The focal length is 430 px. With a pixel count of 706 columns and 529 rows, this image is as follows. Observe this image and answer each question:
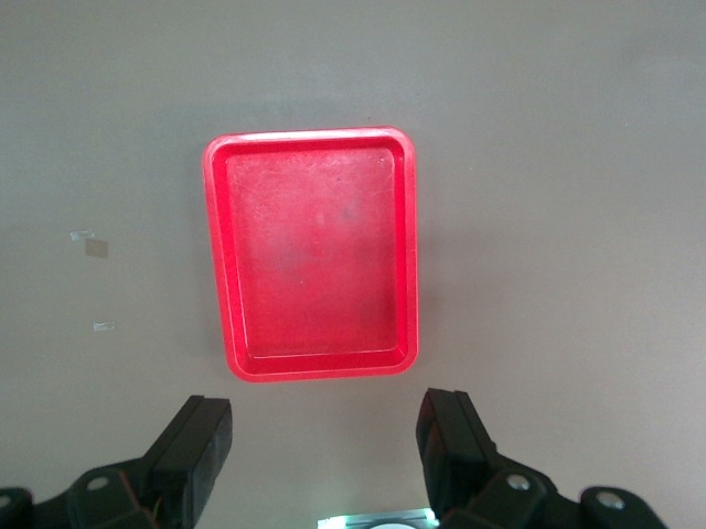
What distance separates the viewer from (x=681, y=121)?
0.556 meters

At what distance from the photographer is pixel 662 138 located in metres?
0.560

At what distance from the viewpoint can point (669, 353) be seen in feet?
2.083

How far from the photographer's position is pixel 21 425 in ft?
2.067

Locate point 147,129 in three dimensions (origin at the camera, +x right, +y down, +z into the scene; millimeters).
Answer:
(-265, -174, 539)

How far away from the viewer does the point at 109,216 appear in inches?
22.16

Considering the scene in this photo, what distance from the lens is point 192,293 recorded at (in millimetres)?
591

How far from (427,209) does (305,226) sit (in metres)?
0.166

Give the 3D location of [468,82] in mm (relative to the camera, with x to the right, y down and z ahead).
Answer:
(142, -233, 538)

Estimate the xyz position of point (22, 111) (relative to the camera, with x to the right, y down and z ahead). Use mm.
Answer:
(-417, -194, 530)

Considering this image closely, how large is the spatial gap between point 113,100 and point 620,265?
0.713 metres

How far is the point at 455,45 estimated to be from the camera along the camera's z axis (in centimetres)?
52.7

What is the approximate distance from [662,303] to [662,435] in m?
0.224

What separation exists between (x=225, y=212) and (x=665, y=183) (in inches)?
23.33

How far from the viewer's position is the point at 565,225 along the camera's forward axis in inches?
23.01

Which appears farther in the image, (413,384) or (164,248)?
(413,384)

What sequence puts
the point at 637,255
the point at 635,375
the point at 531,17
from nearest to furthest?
the point at 531,17 → the point at 637,255 → the point at 635,375

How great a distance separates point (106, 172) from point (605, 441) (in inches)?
32.67

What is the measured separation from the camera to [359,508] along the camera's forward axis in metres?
0.684

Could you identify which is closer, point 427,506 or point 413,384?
point 413,384

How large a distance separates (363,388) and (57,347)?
17.42 inches

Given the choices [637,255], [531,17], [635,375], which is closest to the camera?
[531,17]

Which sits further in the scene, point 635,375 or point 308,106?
point 635,375
